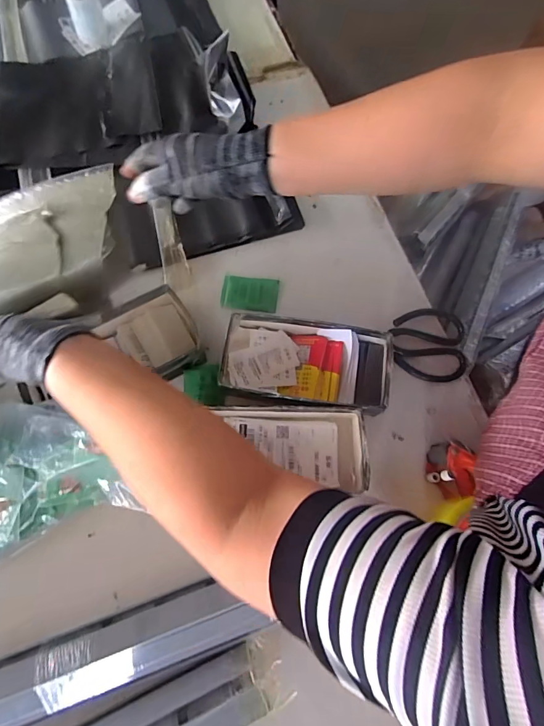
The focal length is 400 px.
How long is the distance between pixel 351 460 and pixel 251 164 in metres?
0.359

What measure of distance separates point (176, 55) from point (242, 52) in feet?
0.421

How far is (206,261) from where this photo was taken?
624 millimetres

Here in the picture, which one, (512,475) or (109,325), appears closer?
(512,475)

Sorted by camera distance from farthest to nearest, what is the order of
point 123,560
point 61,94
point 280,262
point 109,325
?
1. point 61,94
2. point 280,262
3. point 109,325
4. point 123,560

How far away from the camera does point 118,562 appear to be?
1.599 ft

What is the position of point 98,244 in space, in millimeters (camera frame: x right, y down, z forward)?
(-171, -117, 401)

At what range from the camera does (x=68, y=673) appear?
0.384 m

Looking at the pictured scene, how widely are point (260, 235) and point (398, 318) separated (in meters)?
0.247

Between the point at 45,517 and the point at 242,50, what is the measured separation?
86.7 centimetres

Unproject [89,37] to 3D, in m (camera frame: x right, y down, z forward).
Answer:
(-0.336, -0.599, 0.745)

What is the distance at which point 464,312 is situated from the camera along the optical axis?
2.778ft

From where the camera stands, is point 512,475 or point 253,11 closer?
point 512,475

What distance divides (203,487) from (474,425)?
420 millimetres

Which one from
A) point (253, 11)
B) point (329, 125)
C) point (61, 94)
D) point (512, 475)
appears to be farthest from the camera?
point (253, 11)

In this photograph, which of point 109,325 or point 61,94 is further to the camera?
point 61,94

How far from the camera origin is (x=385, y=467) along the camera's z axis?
0.521 m

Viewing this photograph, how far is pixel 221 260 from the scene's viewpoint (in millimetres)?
624

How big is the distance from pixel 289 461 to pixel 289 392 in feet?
0.291

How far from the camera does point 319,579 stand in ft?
0.739

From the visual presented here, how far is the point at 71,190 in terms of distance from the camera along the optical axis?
0.423m

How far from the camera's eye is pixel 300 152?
0.365m

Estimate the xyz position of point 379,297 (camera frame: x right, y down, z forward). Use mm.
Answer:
(163, -100, 615)
